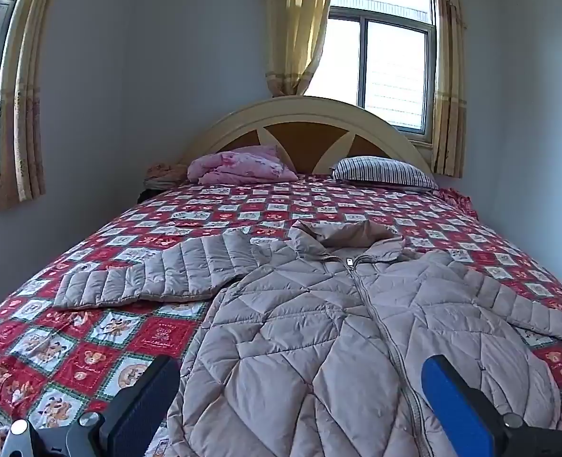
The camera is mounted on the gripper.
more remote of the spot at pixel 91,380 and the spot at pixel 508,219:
the spot at pixel 508,219
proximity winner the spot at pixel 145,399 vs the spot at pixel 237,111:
the spot at pixel 145,399
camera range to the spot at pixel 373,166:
1.6m
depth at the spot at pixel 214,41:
1.8m
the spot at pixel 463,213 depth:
1.3m
